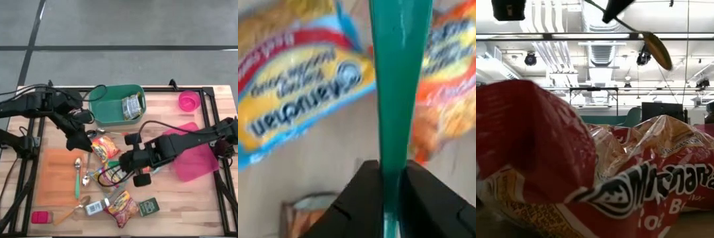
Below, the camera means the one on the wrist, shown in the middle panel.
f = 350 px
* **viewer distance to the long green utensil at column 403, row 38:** 83 mm
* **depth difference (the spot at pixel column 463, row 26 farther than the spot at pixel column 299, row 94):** 47 mm
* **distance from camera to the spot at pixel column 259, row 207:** 288 mm
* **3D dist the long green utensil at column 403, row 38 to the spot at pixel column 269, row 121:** 189 mm
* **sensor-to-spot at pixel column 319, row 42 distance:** 265 mm
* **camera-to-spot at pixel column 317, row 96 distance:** 263 mm
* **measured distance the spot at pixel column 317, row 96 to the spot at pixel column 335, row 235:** 205 mm
